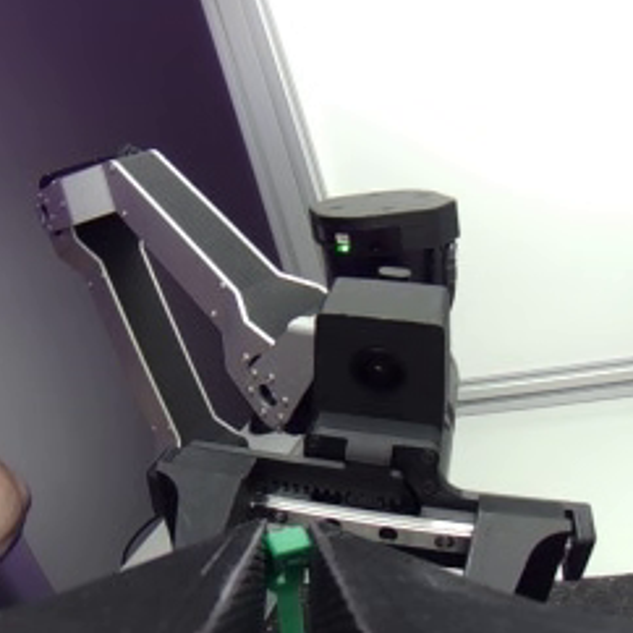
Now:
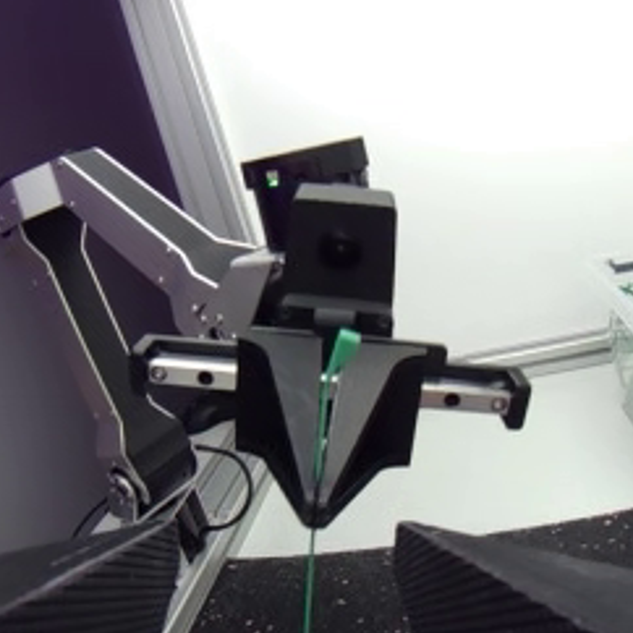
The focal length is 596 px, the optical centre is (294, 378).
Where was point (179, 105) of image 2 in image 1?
[258, 93]
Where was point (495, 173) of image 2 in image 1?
[594, 178]
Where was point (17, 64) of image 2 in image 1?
[94, 45]
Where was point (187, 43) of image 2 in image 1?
[266, 27]
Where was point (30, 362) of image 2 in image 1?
[102, 347]
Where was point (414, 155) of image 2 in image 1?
[509, 155]
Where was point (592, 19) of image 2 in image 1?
out of view
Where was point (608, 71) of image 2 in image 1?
out of view
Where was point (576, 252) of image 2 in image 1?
out of view
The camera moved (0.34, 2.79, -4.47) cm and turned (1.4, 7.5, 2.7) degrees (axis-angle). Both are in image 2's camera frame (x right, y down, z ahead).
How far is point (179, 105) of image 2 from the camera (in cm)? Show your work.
Same point in image 1: (258, 93)
Lens distortion: too large to triangulate
Estimated depth ≈ 74.4 cm
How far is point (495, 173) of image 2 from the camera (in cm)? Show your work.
Same point in image 1: (594, 178)
Lens distortion: too large to triangulate
Estimated depth ≈ 73.2 cm
